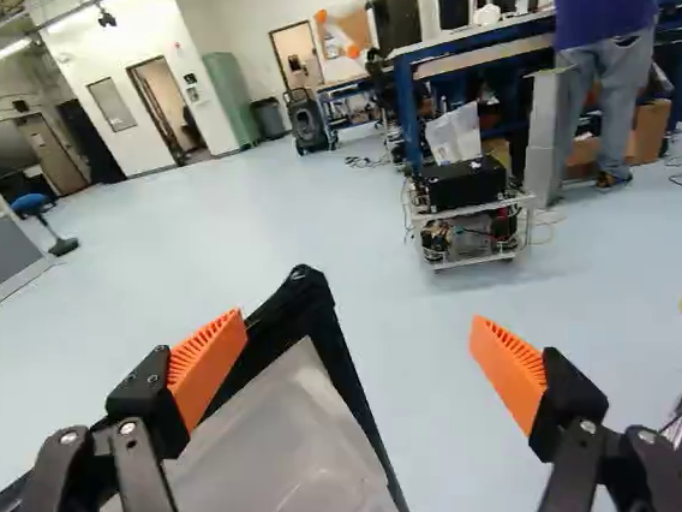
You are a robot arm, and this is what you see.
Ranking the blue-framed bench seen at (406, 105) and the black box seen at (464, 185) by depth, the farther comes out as the blue-framed bench.
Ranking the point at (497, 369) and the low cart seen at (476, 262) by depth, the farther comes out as the low cart seen at (476, 262).
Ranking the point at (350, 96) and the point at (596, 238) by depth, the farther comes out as the point at (350, 96).
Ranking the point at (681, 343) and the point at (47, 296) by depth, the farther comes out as the point at (47, 296).
